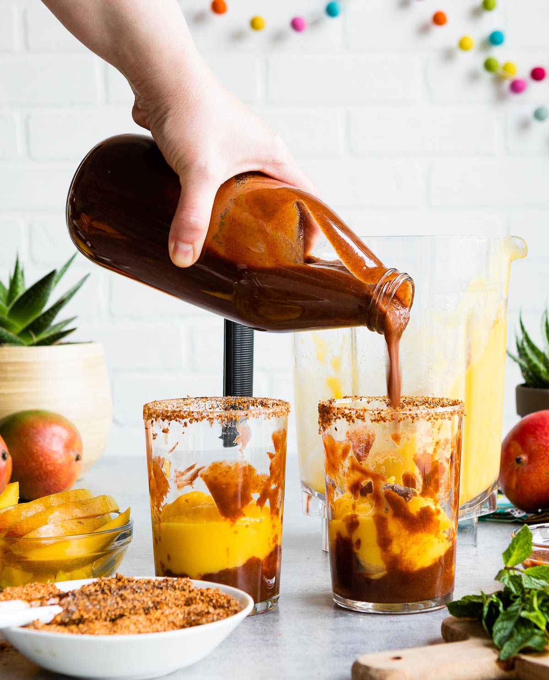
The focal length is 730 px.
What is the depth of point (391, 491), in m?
0.519
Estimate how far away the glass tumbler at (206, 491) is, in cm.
52.7
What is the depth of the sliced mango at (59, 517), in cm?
56.5
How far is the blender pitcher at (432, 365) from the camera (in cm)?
66.5
